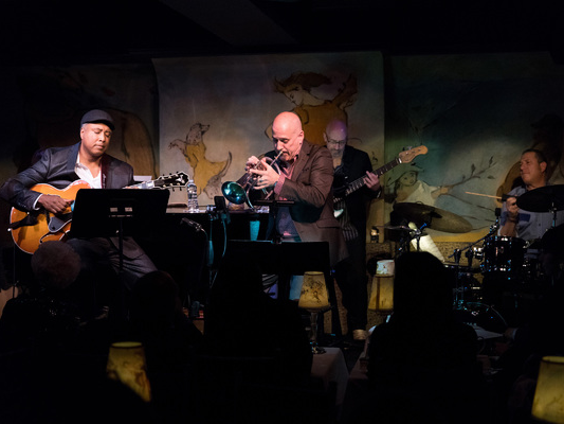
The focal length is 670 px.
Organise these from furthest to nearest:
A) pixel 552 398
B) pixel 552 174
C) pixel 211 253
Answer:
pixel 552 174, pixel 211 253, pixel 552 398

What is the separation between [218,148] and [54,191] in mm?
2322

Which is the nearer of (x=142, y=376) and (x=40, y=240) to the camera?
(x=142, y=376)

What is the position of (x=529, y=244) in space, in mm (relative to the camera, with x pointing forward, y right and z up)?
(6791, 2517, -328)

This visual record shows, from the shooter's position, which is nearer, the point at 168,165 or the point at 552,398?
the point at 552,398

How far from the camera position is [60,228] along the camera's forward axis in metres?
5.96

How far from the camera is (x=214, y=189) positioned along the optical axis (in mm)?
8040

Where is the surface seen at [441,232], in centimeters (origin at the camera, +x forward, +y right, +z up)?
(755, 180, -23)

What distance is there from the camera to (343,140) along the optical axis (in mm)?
7610

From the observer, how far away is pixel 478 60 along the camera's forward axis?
7439 millimetres

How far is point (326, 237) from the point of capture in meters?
5.71

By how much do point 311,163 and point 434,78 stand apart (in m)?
2.52

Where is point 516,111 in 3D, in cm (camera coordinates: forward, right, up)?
(741, 261, 111)

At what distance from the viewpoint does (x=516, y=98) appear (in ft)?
24.3

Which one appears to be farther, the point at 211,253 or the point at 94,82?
the point at 94,82

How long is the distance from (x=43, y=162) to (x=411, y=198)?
397cm

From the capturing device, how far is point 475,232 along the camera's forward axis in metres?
7.49

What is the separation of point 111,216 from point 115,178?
1.53 metres

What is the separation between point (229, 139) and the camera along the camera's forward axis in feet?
26.3

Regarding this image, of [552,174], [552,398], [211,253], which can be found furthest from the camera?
[552,174]

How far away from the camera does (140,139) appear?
837 centimetres

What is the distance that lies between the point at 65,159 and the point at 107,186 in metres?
0.51

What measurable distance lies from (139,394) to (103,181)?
13.7 feet
